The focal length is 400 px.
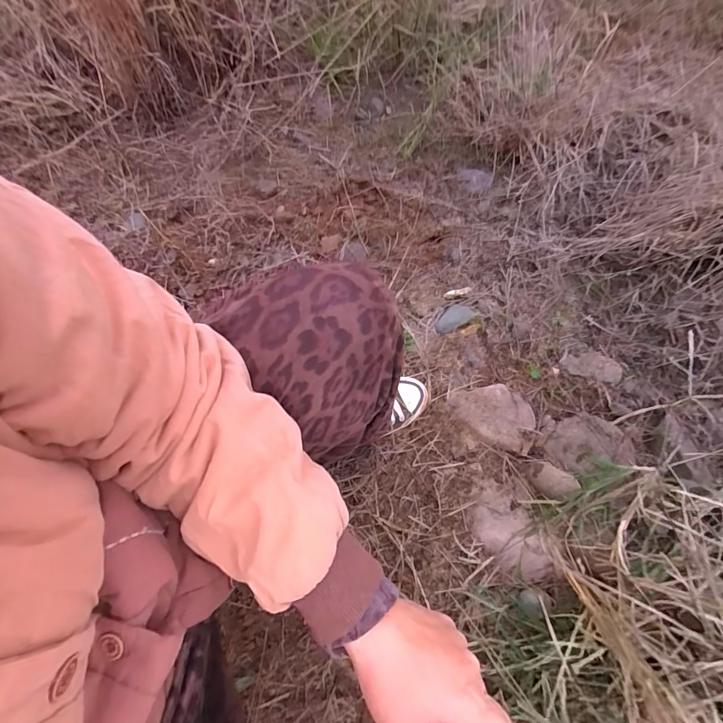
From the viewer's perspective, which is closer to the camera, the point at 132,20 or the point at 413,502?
the point at 413,502

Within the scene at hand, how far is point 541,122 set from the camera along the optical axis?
786 millimetres

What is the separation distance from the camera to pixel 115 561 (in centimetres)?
23.4

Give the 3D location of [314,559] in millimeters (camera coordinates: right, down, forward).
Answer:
(-28, 119, 244)

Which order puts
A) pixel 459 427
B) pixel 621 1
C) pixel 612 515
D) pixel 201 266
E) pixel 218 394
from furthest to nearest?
1. pixel 621 1
2. pixel 201 266
3. pixel 459 427
4. pixel 612 515
5. pixel 218 394

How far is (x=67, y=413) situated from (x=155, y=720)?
0.721ft

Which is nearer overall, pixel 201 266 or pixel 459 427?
pixel 459 427

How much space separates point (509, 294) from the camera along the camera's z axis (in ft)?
2.644

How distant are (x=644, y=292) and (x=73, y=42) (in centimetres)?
133.9

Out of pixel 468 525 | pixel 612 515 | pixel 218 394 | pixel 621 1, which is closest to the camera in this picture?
pixel 218 394

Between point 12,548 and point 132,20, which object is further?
point 132,20

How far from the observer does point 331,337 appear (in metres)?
0.284

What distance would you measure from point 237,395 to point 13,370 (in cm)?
12.6

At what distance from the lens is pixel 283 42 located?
1.034m

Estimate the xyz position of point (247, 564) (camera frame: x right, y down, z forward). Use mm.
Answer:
(-71, 126, 250)

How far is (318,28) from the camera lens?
0.914 metres

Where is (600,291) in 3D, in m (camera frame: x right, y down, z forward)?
(0.468, -0.137, 0.790)

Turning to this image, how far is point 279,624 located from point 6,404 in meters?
0.559

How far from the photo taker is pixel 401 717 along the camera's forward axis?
24.2 cm

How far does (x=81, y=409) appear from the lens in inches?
7.10

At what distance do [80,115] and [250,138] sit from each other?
39.2 cm

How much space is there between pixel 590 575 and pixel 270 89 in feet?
4.037

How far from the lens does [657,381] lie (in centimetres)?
69.8
